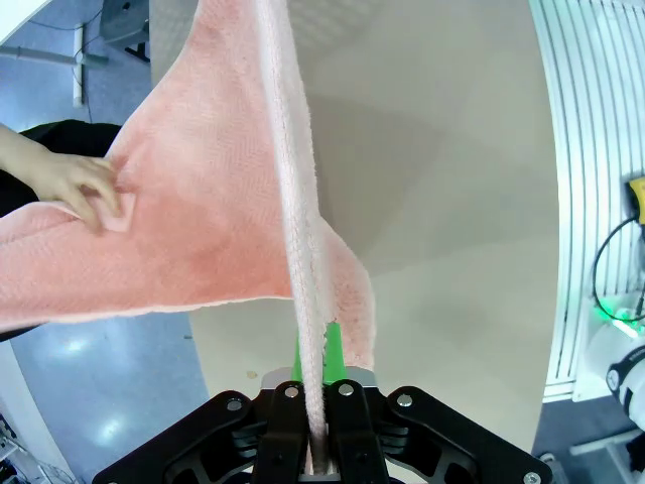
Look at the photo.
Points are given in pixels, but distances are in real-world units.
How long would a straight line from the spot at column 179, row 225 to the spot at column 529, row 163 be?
0.478 meters
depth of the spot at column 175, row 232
0.458 meters
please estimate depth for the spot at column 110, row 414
2.013 meters
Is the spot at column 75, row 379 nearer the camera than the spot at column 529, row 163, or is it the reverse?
The spot at column 529, row 163
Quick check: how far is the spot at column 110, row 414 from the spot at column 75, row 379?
0.357 meters
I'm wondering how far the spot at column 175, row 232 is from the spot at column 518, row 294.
0.486 meters
